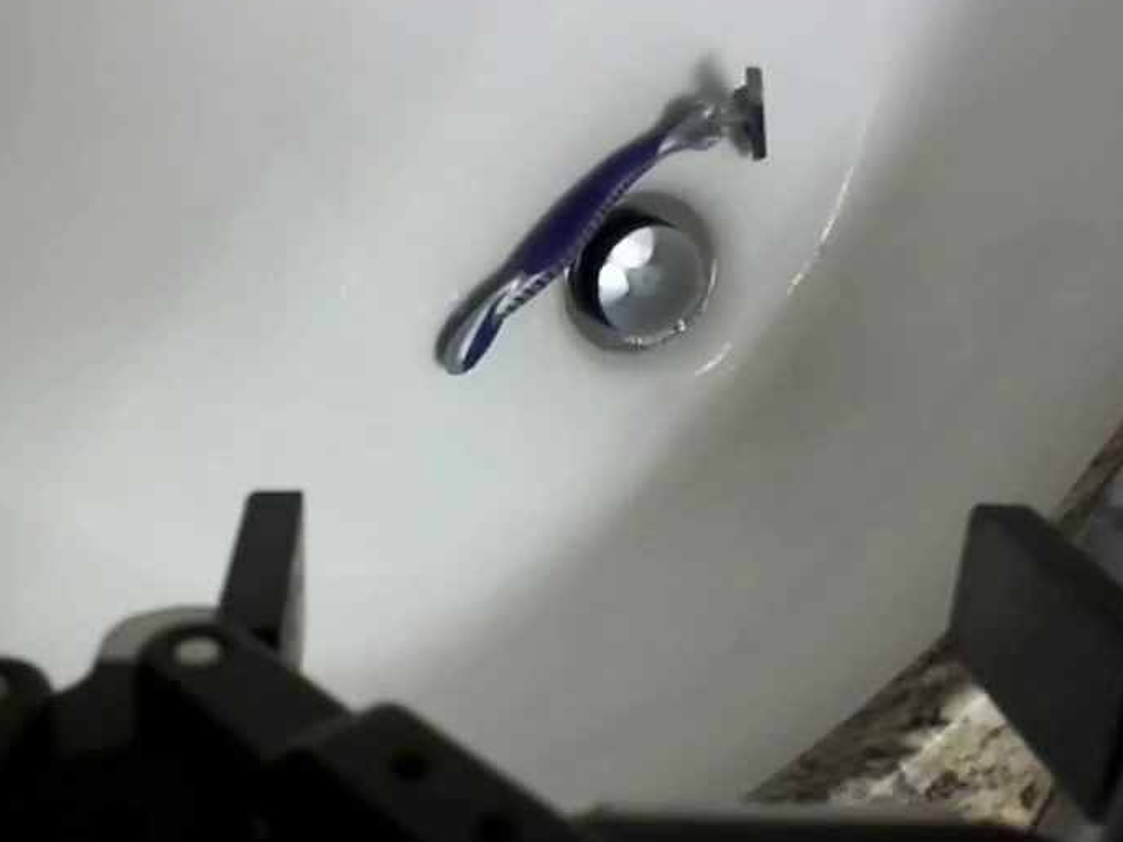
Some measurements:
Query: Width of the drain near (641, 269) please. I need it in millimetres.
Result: 52 mm
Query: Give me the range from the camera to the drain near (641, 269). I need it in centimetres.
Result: 38.0 cm
